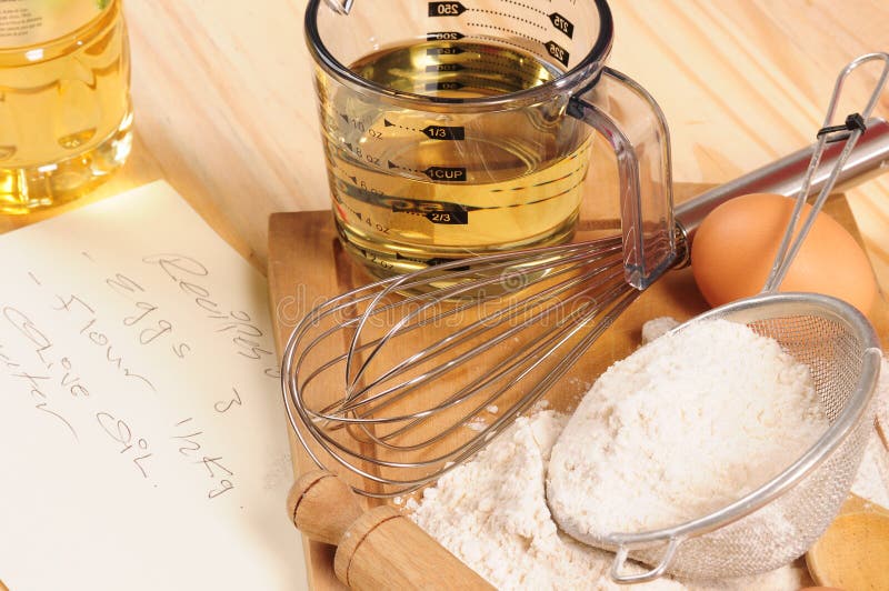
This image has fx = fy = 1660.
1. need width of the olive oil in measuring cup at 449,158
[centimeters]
8.5 cm
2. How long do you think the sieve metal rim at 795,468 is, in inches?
3.8 in
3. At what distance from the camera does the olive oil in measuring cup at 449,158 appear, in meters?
0.538 m
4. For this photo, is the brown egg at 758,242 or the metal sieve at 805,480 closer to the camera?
the metal sieve
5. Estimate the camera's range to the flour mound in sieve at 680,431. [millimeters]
488 mm
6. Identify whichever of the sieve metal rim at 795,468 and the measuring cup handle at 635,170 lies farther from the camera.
the measuring cup handle
